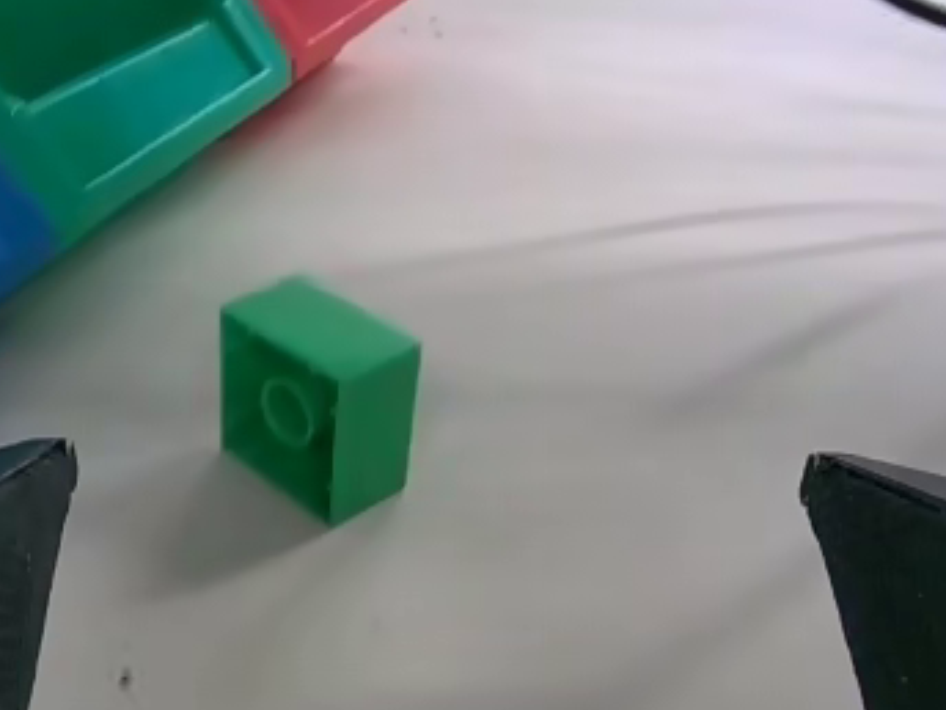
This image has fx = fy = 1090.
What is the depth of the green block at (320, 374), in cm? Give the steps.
Real size ≈ 4.1 cm
Opposite edges: (320, 287), (320, 518)
Size in pixels = 518 - 287 = 231 px
Distance from the camera = focal length * real size / size in pixels = 1090 * 4.1 / 231 = 19.3 cm
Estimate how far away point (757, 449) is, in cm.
21.6
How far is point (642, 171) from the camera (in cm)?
33.3
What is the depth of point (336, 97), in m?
0.371
